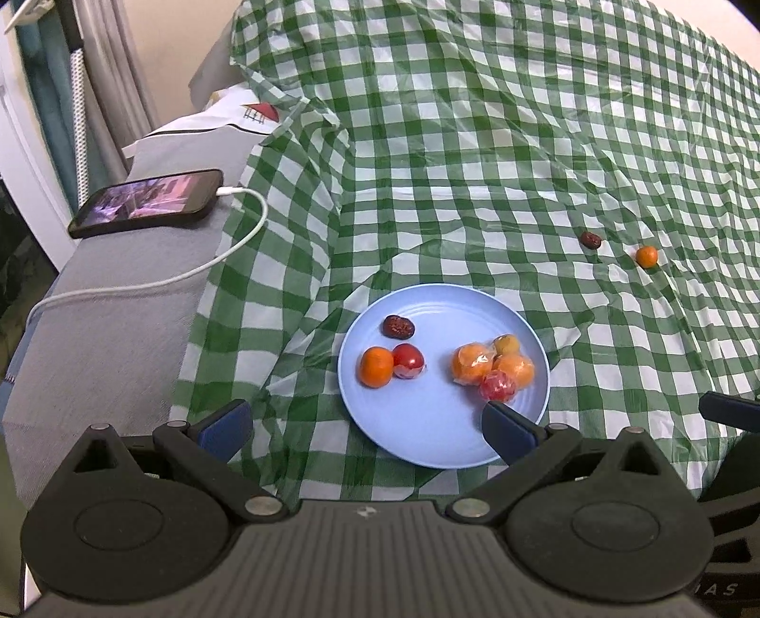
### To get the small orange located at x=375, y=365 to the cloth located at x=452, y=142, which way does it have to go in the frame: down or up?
up

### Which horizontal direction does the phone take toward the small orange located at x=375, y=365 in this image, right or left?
right

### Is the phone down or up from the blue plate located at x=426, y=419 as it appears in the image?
up

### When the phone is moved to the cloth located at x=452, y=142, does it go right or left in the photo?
right

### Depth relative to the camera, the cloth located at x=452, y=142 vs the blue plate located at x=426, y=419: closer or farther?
farther

